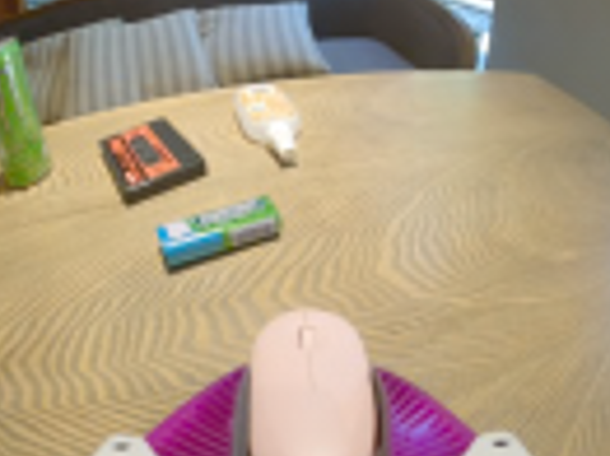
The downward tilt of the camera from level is 41 deg.
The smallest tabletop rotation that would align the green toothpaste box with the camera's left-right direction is 27 deg.
